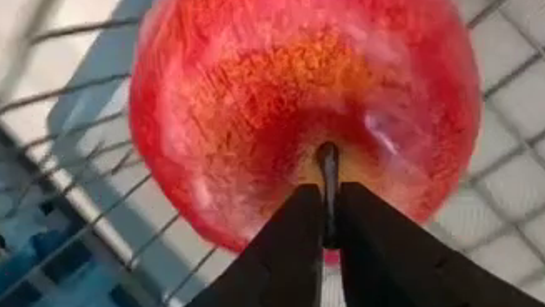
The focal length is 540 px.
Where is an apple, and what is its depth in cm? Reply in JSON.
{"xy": [302, 50], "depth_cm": 9.9}
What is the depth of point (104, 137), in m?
0.312
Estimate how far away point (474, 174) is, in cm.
22.5
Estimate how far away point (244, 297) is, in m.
0.062
